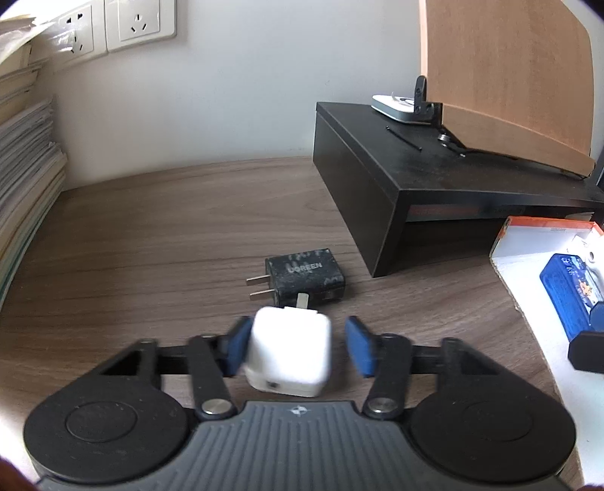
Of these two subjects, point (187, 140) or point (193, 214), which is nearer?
point (193, 214)

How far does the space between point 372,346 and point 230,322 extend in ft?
0.327

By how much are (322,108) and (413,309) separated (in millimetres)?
216

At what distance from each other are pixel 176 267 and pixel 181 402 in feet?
0.343

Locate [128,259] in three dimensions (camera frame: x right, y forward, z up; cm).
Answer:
(-14.3, 20.2, -0.1)

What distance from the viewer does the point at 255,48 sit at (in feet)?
0.799

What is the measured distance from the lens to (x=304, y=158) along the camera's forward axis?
0.337 metres

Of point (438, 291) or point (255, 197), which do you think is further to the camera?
point (255, 197)

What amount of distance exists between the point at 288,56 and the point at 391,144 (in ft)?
0.566

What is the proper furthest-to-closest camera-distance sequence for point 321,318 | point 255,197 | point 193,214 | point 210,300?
point 255,197, point 193,214, point 210,300, point 321,318

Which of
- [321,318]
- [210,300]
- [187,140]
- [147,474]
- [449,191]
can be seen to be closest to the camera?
[147,474]

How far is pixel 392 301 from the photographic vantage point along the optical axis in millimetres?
188

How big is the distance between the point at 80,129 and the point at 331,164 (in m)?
0.316

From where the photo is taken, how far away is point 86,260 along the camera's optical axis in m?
0.197

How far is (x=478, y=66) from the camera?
6.77 inches

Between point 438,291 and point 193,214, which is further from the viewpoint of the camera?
point 193,214

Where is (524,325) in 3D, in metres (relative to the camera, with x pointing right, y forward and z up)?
(0.183, 0.171, -0.055)

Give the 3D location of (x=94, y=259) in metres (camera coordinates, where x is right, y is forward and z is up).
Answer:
(-0.181, 0.199, -0.002)

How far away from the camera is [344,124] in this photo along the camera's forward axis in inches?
8.75

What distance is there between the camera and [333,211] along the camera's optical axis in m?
0.259

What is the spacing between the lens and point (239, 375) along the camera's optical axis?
145mm

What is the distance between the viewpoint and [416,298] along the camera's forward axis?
0.625ft

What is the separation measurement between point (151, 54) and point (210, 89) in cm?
8.7
